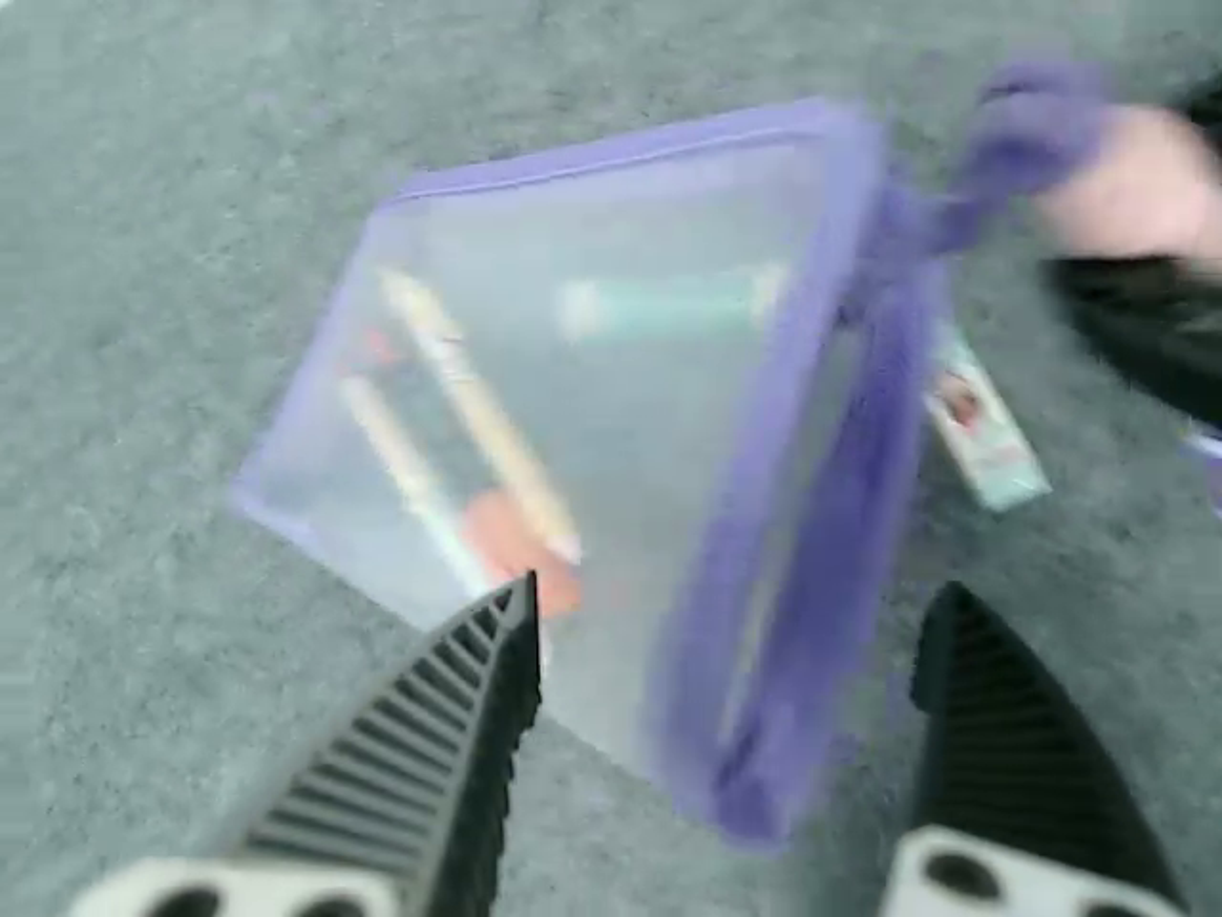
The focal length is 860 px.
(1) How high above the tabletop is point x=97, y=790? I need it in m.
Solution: 0.000 m
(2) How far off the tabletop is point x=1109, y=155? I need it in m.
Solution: 0.165 m
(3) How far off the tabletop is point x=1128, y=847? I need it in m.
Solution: 0.170 m
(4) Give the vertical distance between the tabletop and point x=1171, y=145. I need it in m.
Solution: 0.161 m
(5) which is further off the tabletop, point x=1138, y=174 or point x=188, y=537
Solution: point x=1138, y=174
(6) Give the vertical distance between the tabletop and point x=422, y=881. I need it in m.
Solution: 0.188 m
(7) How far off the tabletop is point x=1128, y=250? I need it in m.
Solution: 0.156 m
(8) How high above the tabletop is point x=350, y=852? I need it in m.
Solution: 0.187 m
